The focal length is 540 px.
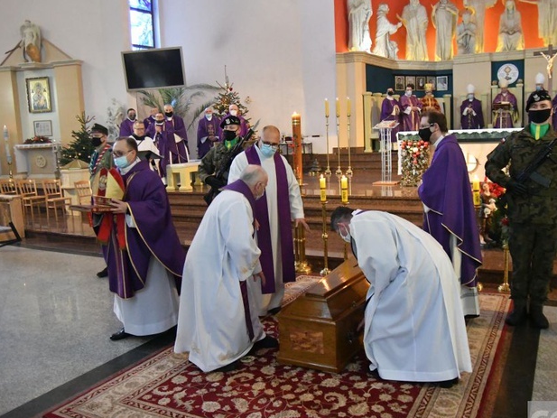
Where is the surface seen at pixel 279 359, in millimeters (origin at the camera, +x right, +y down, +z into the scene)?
(8, 1095, 3947)

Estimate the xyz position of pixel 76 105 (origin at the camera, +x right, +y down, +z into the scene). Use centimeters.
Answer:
(-543, -279, 1481)

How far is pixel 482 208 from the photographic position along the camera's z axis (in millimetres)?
6553

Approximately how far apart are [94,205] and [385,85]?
38.9 ft

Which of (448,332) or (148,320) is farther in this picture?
(148,320)

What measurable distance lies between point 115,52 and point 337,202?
875 cm

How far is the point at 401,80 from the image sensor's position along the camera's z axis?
1539 cm

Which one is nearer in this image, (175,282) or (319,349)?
(319,349)

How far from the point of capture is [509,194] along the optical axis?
4.38m

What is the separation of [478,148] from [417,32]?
297 inches

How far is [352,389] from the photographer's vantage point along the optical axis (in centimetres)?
349

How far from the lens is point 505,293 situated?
5.33m

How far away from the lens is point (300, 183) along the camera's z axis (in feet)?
33.2

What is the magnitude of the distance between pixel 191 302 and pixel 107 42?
12301mm

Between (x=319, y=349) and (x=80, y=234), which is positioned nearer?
(x=319, y=349)

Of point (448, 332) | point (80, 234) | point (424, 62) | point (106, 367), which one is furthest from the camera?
point (424, 62)

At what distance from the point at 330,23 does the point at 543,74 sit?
5.73 metres

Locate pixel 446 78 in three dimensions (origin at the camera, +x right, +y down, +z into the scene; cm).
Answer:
(487, -377, 1556)

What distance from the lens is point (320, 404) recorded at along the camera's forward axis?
3334 millimetres

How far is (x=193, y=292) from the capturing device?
3887mm

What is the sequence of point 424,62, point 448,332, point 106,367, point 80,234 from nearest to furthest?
point 448,332
point 106,367
point 80,234
point 424,62

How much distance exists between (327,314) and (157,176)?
77.5 inches

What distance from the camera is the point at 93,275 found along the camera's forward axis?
7.03 metres
